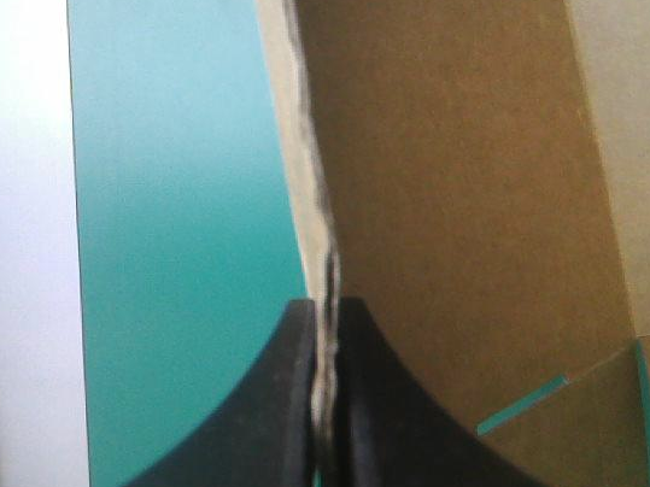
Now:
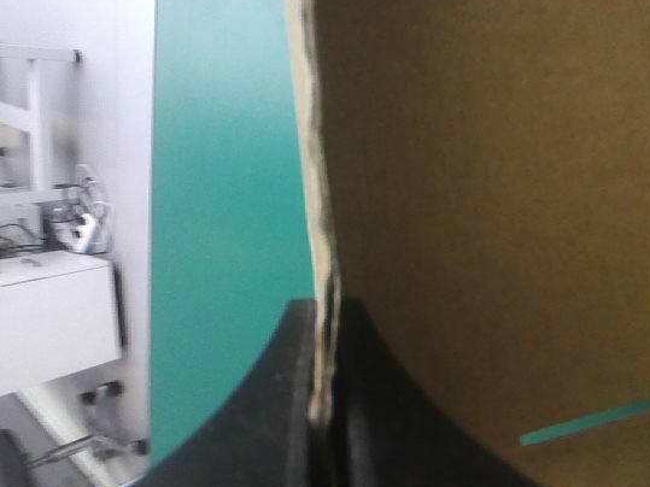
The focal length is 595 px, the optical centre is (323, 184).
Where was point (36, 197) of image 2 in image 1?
out of view
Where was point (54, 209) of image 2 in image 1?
out of view
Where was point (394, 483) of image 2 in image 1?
on the gripper
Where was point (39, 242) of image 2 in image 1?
out of view
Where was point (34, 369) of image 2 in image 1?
out of view
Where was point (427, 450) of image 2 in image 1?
on the gripper
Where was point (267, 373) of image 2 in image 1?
on the gripper
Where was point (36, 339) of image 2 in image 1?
out of view
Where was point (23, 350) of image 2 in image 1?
out of view
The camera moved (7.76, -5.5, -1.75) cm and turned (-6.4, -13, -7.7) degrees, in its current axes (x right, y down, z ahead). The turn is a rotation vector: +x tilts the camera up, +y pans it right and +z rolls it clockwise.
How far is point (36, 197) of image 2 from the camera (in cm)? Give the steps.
Match in image 1: out of view, so can't triangulate
Estimated depth: about 345.1 cm
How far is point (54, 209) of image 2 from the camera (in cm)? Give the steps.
Match in image 1: out of view, so can't triangulate
Estimated depth: about 357.2 cm
